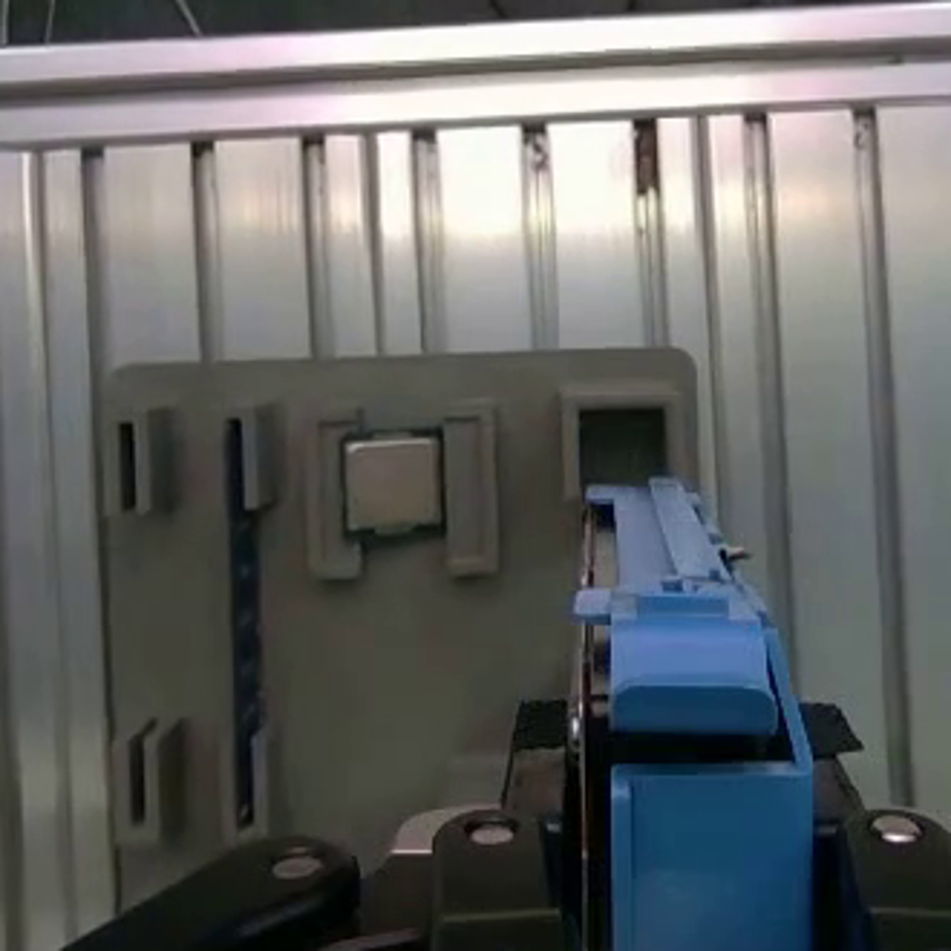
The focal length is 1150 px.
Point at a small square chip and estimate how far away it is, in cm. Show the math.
Pixel: (390, 485)
Endpoints: (344, 482), (442, 482)
Size in the image = 442 − 344 = 98 px
Real size ≈ 3.3 cm
Depth = focal length × real size / size in the image = 1150 × 3.3 / 98 = 38.7 cm
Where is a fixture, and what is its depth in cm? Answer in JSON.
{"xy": [206, 592], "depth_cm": 39.9}
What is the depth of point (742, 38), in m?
0.414
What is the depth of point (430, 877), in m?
0.110
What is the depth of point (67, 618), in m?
0.408
